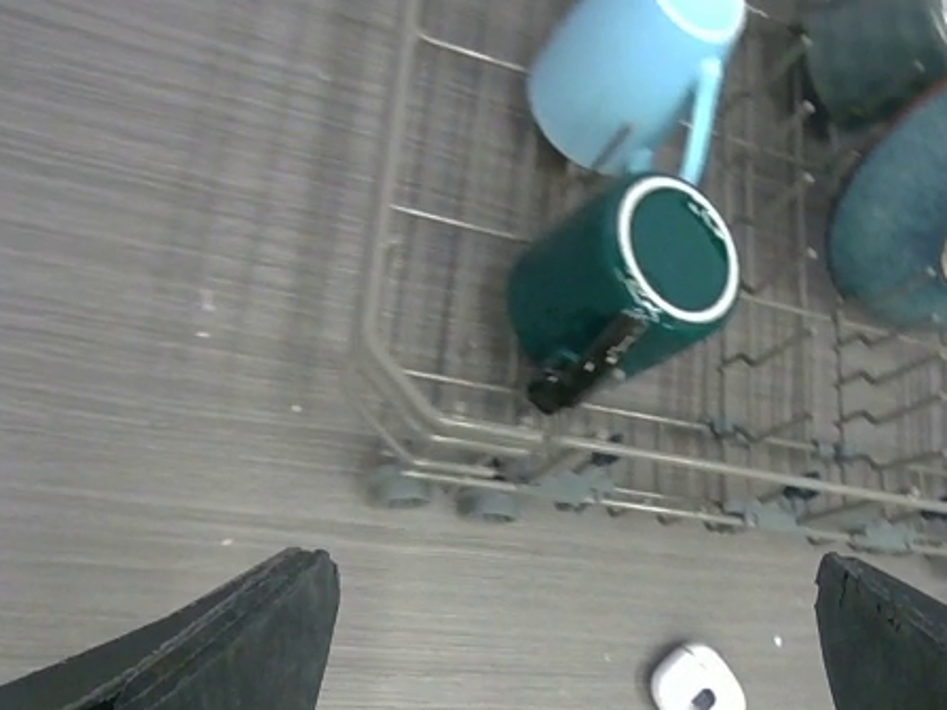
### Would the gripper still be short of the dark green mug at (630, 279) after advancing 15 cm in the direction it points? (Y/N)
Y

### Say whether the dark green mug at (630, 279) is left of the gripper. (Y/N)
N

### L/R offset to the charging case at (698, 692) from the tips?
right 6.0 cm

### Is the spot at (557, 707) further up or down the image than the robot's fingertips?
down

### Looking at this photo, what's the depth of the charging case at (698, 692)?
about 44.5 cm

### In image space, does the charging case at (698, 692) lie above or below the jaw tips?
below

